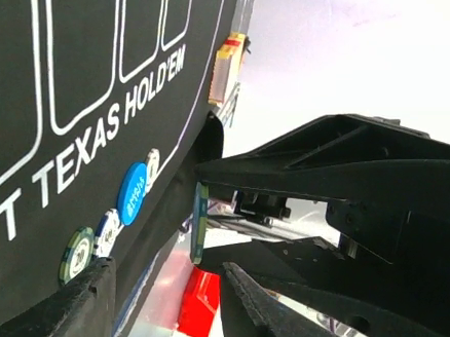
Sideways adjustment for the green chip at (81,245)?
left 5.3 cm
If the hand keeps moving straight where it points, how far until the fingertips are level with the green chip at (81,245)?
roughly 7.8 cm
